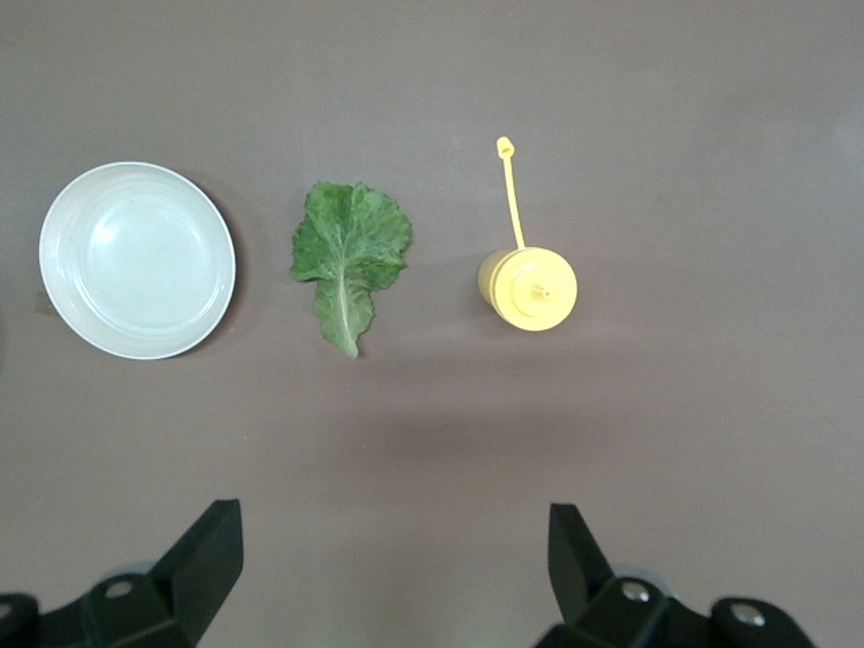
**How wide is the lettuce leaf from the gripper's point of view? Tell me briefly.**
To grasp the lettuce leaf, the gripper must open about 11.0 centimetres.

